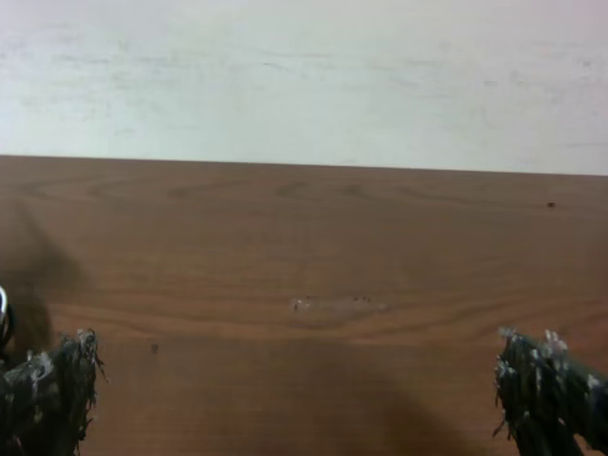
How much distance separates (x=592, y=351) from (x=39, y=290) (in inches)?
18.29

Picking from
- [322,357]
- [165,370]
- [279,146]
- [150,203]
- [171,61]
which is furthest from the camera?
[279,146]

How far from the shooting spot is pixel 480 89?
57.4cm

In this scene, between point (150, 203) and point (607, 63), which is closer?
point (150, 203)

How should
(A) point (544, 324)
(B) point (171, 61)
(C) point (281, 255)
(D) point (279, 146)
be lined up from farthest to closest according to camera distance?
(D) point (279, 146) → (B) point (171, 61) → (C) point (281, 255) → (A) point (544, 324)

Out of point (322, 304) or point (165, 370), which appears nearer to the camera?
point (165, 370)

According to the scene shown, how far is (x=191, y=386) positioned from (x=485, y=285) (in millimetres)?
283

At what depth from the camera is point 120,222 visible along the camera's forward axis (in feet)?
1.49

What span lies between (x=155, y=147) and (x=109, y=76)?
0.11 metres

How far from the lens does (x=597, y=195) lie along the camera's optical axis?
0.59 meters

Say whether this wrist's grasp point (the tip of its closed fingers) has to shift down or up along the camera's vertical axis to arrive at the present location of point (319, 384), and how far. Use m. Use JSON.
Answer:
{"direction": "down", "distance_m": 0.076}

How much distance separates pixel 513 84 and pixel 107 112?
1.862 ft

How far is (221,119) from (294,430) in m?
0.44

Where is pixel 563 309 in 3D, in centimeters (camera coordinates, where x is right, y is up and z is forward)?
(23.1, -7.3, 37.7)

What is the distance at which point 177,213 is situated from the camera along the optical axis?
479 mm

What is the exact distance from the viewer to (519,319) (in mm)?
361

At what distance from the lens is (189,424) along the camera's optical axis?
257mm

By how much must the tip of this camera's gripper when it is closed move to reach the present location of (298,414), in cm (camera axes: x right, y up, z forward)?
(0.1, -8.8, 17.4)

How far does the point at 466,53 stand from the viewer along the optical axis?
0.55 meters

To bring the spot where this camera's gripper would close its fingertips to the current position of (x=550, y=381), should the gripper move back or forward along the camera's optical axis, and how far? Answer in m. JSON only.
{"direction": "back", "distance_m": 0.017}

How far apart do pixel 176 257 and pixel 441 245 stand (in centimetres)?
28.1

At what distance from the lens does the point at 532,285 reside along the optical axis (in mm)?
403

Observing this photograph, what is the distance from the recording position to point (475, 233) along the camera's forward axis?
48.0 cm

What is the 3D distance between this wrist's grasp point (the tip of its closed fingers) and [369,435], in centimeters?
19.7

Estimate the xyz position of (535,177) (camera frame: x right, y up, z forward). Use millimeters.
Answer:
(345, 75, 627)

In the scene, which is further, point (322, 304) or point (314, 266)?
point (314, 266)

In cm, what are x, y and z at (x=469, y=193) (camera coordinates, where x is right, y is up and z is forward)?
(22.5, 4.8, 57.2)
